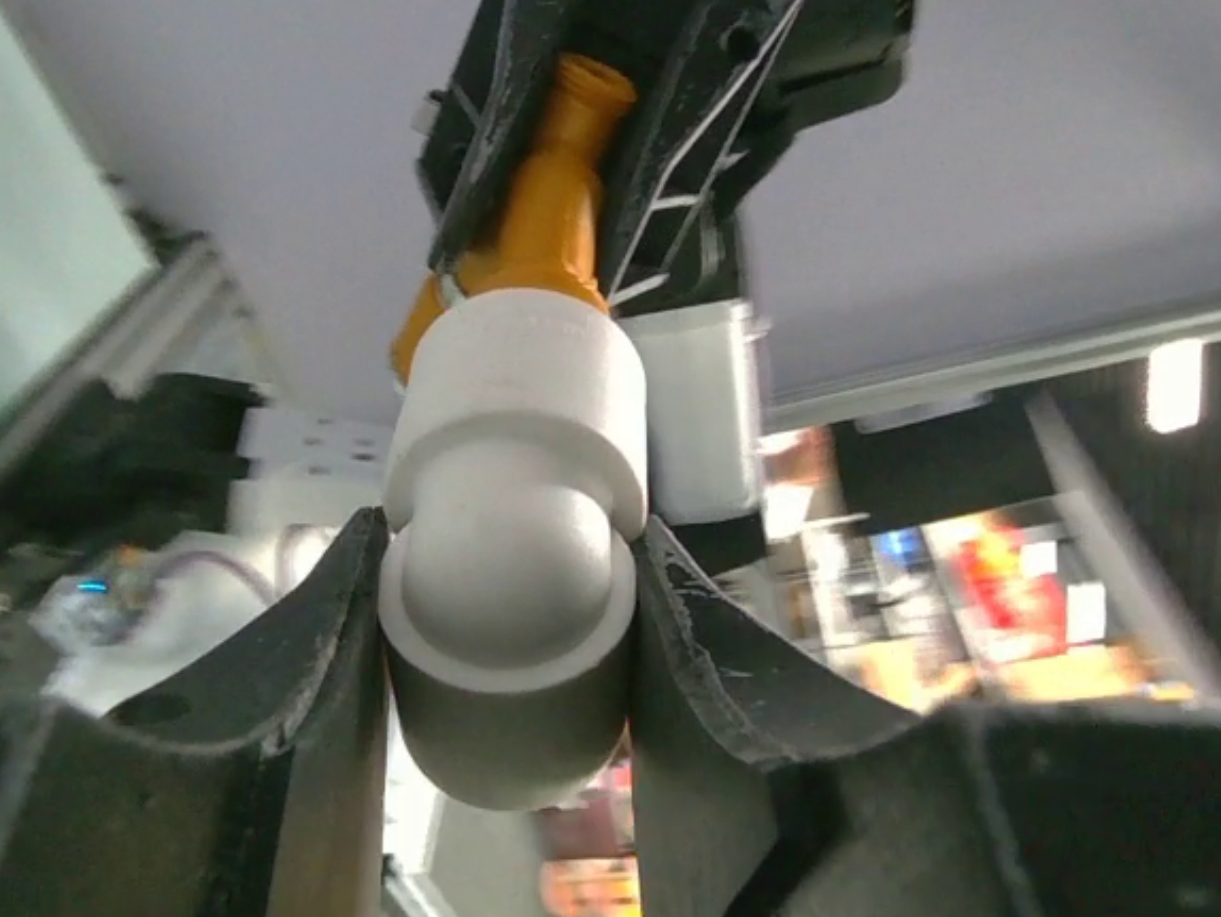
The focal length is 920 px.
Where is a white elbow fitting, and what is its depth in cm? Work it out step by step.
Position in the image: (520, 443)
Opposite edges: (501, 808), (524, 289)
Apparent size = sqrt((524 - 501)**2 + (808 - 289)**2) = 520 px
True size ~ 7.1 cm
Distance from the camera = focal length * true size / apparent size = 920 * 7.1 / 520 = 12.6 cm
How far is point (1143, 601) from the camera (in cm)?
394.5
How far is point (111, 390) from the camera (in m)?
0.625
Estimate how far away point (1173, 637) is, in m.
3.840
